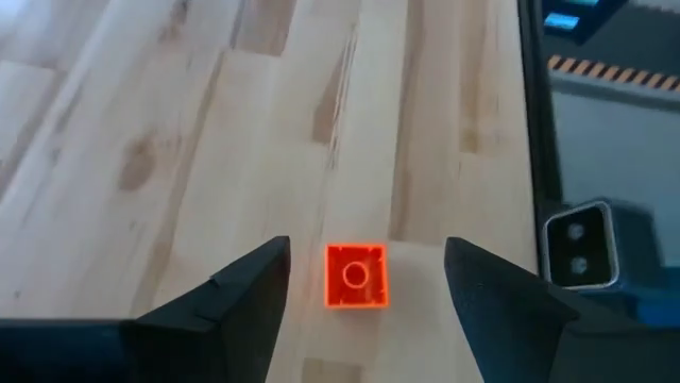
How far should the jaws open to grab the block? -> Probably around 1.2 in.
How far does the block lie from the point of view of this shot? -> Around 7.0 in.
